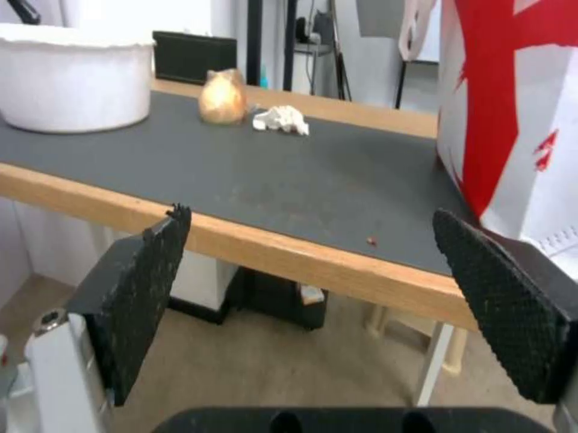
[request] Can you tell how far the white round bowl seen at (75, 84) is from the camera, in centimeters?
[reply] 37.9cm
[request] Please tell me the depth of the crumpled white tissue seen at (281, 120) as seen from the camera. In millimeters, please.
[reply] 500mm
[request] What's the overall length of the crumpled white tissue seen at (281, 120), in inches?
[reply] 3.5in
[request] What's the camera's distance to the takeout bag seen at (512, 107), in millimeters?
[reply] 231mm
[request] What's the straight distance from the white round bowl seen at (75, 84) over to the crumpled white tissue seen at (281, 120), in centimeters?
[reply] 29.2cm
